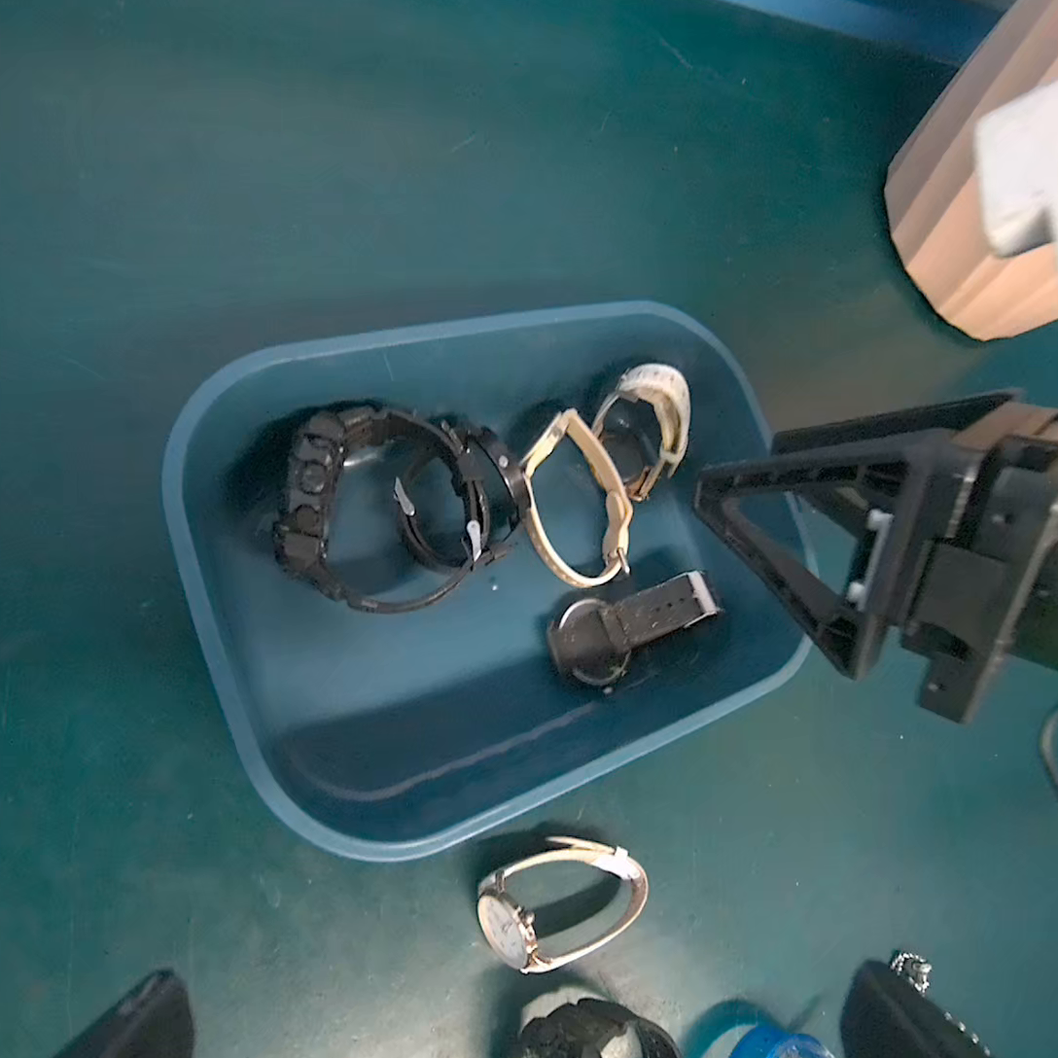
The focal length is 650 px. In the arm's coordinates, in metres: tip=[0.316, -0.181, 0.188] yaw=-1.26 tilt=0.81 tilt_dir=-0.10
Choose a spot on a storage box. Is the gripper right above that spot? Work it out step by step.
Storage box: at (425, 727)
Spot straight below the gripper: (379, 866)
Gap right in the image ~ 0.027 m
Gap up in the image ~ 0.042 m
Image right, in the arm's axes = (cos(yaw), sin(yaw)) = (cos(-1.26), sin(-1.26)) = (0.306, -0.952)
Image up, in the arm's axes = (-sin(yaw), cos(yaw)) = (0.952, 0.306)
Move = gap right * image right + gap up * image up = 0.027 * (0.306, -0.952) + 0.042 * (0.952, 0.306) = (0.048, -0.013) m
New position = tip + move = (0.316, -0.181) + (0.048, -0.013) = (0.364, -0.194) m
Distance to move = sqrt(0.048**2 + (-0.013)**2) = 0.050 m
Lined up (within 0.02 m)? 0.050 >= 0.02, so no
